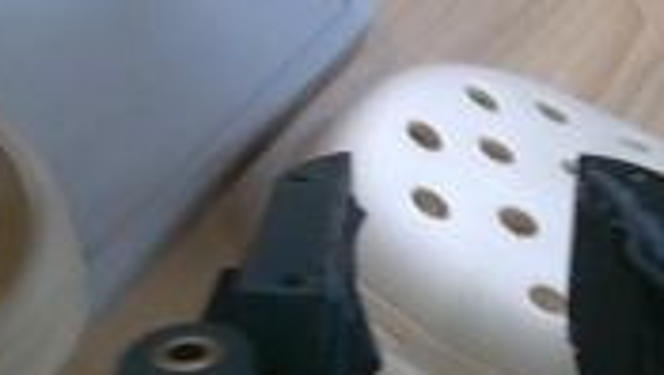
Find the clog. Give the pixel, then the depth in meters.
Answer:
[491,202], 0.201 meters

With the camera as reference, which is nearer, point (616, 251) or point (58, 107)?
point (616, 251)

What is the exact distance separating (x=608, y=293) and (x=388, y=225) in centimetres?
10.5

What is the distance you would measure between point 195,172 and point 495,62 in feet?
0.41

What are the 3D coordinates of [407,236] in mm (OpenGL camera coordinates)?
(18, -12, -196)

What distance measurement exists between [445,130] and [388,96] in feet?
0.06

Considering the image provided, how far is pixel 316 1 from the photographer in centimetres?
29.4

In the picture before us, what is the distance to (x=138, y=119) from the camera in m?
0.26

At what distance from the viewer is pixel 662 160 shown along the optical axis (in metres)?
0.22

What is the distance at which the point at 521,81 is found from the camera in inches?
9.10

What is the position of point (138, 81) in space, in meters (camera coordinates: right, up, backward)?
(-0.060, 0.033, -0.265)

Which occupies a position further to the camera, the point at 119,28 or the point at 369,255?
the point at 119,28

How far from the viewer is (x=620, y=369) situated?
0.09m

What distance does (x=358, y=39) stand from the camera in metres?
0.29

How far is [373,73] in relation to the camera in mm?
297

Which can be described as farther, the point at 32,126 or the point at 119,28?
the point at 119,28

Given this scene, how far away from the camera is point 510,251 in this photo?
0.20 meters
